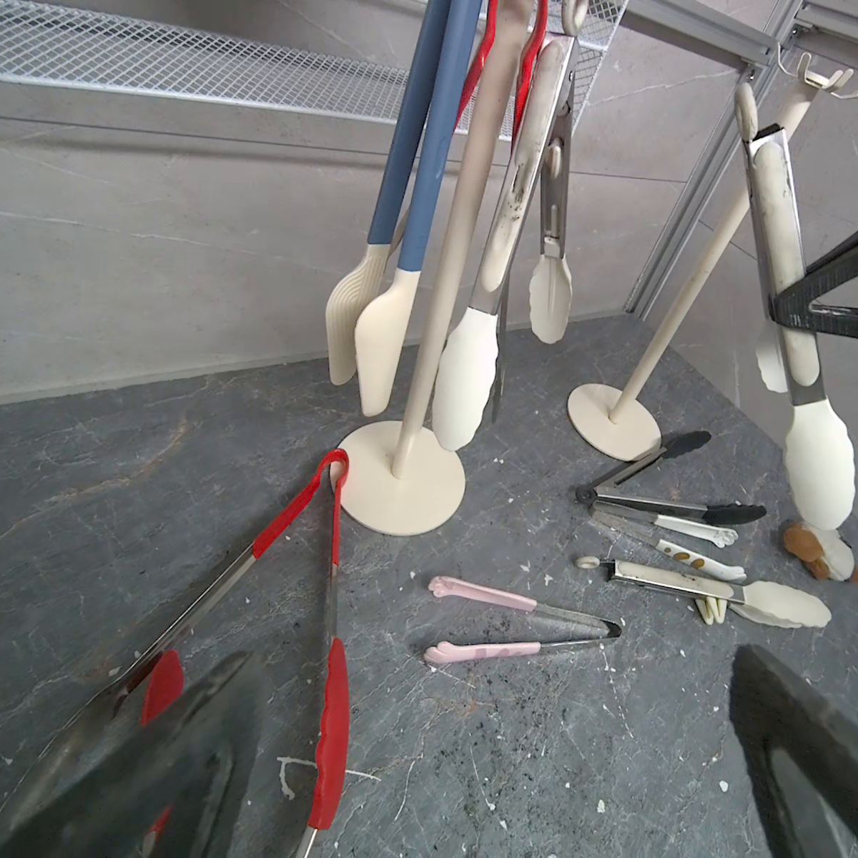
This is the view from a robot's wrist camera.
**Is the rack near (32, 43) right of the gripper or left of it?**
left

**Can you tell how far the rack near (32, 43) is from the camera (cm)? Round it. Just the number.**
28

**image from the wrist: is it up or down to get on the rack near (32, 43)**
up

